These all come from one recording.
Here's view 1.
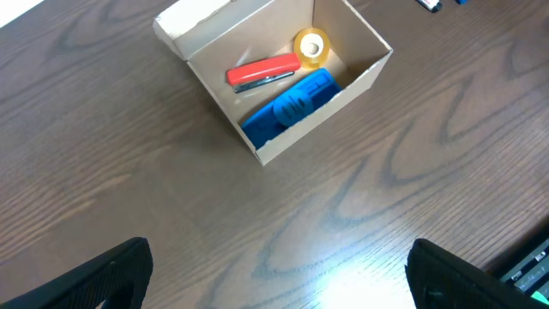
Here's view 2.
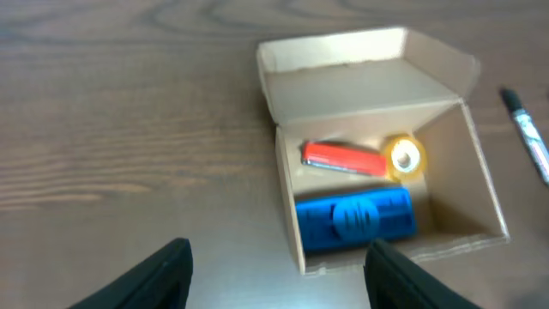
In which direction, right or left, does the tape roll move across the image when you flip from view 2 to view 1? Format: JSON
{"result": "left"}

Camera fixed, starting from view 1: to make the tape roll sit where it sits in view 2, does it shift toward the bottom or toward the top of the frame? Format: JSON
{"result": "toward the bottom"}

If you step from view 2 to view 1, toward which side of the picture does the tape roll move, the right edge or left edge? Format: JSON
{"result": "left edge"}

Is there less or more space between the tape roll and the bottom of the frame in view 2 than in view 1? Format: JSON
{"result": "less"}

